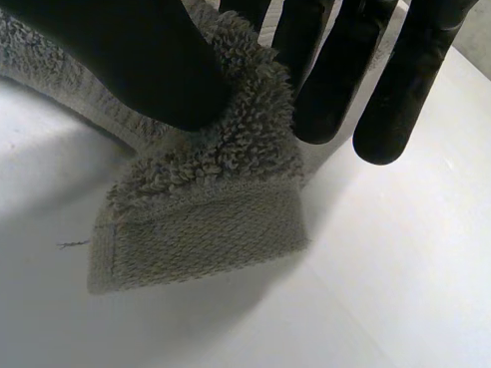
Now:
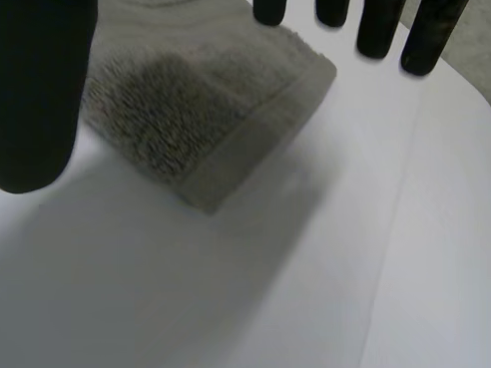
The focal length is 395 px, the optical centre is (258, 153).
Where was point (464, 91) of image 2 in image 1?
out of view
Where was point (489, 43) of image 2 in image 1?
out of view
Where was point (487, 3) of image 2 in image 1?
out of view
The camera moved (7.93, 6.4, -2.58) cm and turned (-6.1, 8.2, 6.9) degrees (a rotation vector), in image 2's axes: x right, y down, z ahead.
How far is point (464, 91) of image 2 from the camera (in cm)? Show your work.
In image 1: out of view, so can't triangulate
Depth by eye ≈ 56.6 cm
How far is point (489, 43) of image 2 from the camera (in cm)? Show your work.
In image 1: out of view, so can't triangulate
Depth by eye ≈ 59.0 cm
